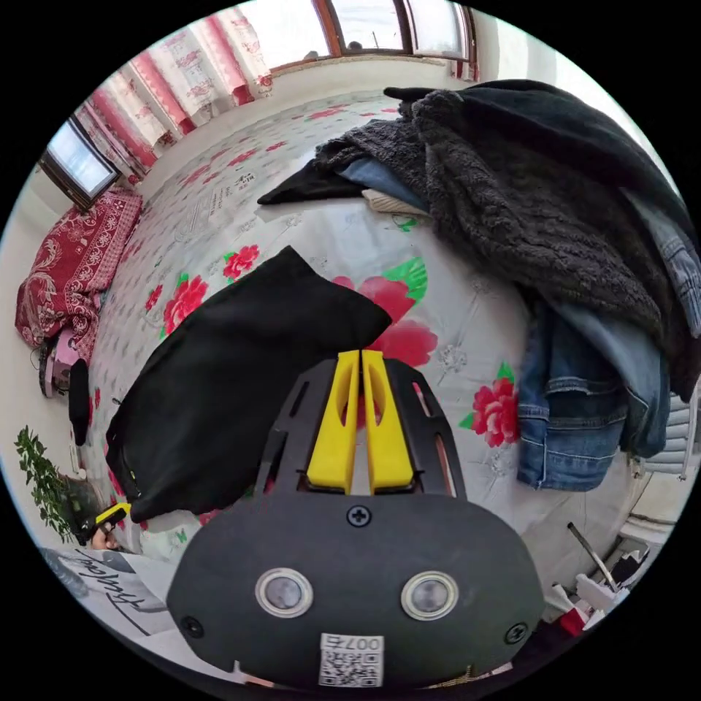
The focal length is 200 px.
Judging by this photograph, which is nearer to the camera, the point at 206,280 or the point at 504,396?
the point at 504,396

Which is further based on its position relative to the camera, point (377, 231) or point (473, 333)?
point (377, 231)

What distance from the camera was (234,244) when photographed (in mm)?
342

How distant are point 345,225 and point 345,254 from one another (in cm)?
6.9

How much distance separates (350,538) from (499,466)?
228 millimetres

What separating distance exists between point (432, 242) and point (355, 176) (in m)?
0.21

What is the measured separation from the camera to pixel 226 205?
408 mm

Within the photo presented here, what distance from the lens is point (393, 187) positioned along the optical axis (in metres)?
0.26

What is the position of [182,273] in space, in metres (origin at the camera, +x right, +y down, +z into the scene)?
(-0.404, -0.202, 0.363)

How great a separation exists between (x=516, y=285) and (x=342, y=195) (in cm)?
34.0

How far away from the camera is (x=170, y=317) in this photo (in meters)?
0.33

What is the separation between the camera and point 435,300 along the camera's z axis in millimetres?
237

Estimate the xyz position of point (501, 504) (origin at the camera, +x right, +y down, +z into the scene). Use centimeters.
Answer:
(17.3, 16.9, 16.2)

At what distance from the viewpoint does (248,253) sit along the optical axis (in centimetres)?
32.4

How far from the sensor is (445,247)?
0.25m

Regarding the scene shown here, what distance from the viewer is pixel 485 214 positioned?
0.16 m

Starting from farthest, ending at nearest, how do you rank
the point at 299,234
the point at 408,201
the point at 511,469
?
the point at 299,234 > the point at 408,201 > the point at 511,469

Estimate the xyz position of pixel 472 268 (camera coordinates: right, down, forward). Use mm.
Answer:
(166, -125, 239)

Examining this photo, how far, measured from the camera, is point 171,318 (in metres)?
0.33

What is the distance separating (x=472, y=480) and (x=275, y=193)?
0.59 meters

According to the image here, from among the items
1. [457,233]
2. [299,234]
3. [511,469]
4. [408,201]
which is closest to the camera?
[511,469]

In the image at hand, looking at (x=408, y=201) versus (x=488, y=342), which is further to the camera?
(x=408, y=201)

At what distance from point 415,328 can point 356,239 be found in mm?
171
